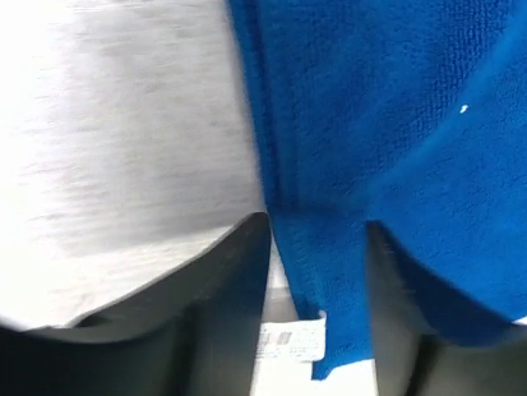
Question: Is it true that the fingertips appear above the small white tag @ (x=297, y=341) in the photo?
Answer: Yes.

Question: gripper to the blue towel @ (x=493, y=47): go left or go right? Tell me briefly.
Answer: Right, that's it.

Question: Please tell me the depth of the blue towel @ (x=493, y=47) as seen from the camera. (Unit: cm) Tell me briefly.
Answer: Maybe 13.7cm.

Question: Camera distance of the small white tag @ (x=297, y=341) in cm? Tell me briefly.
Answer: Close to 20.2cm.

